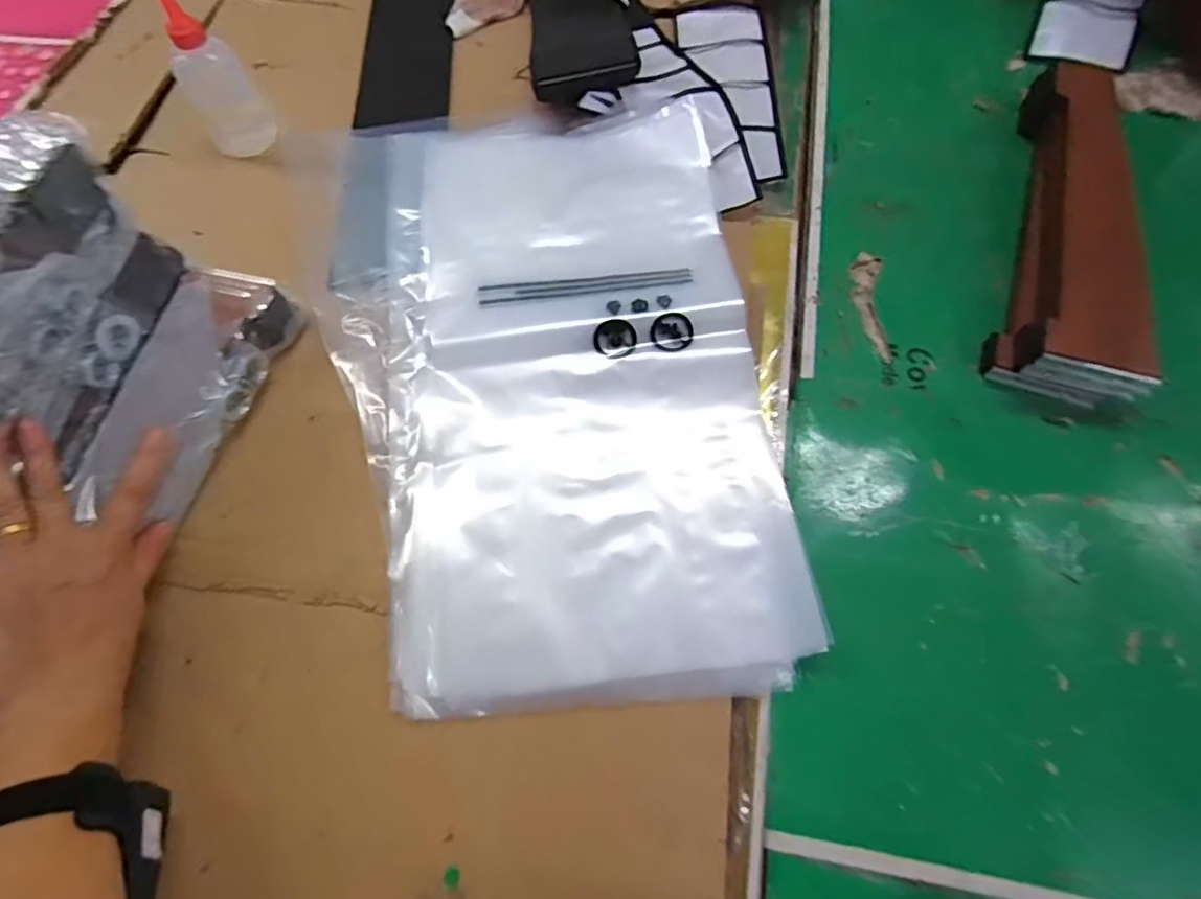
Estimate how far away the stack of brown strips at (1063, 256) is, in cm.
52.5
